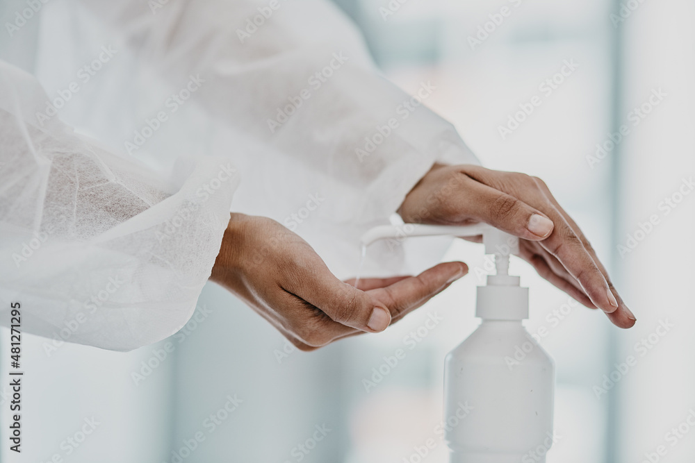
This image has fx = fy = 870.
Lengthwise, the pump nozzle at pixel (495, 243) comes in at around 0.105 m.
